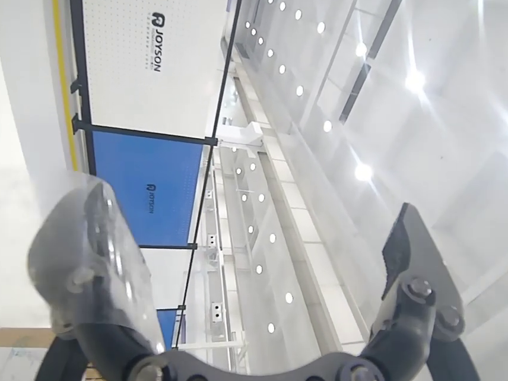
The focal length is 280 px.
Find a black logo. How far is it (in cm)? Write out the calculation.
Pixel: (156, 19)
Endpoints: (154, 70), (157, 12)
Size in pixels = √((157 − 154)² + (70 − 12)²) = 58 px
Actual size ≈ 39.8 cm
Distance from the camera = focal length × actual size / size in pixels = 280 × 39.8 / 58 = 192.1 cm
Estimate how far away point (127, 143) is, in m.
2.487
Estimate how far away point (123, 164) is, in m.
2.596
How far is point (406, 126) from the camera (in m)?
4.758
